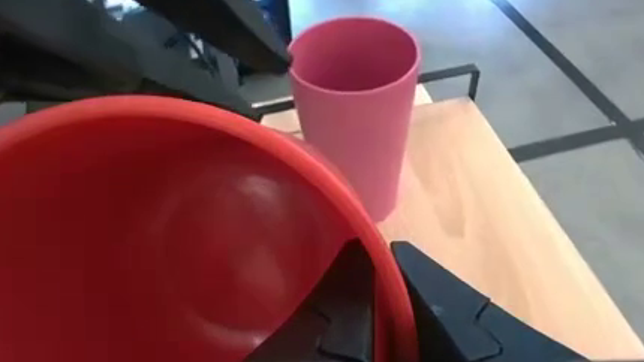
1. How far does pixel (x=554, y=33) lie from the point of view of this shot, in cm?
219.1 cm
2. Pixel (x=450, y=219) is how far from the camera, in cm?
35.6 cm
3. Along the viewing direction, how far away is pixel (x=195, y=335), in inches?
5.9 in
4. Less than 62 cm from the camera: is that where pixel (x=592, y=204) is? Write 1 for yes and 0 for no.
0
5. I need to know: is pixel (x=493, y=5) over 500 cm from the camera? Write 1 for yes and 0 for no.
0
